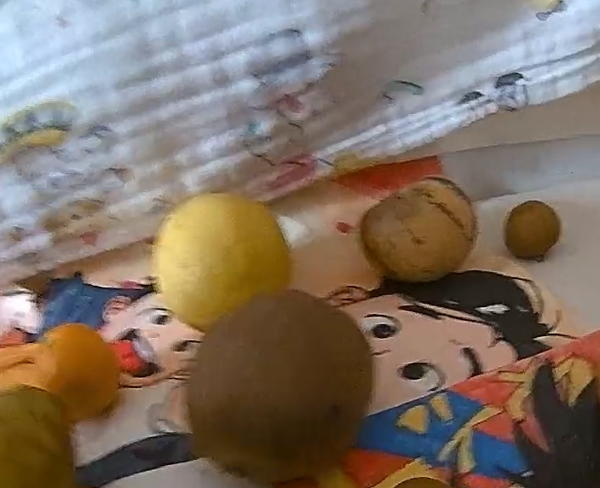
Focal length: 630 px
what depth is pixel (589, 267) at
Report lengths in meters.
around 0.265 meters

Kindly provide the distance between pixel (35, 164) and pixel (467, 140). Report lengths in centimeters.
around 20.2 centimeters

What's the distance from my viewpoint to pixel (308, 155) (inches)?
around 11.1 inches

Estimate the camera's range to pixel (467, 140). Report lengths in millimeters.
around 311 millimeters

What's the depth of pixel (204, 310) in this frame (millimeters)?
around 233 millimeters

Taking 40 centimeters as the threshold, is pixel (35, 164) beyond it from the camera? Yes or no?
no

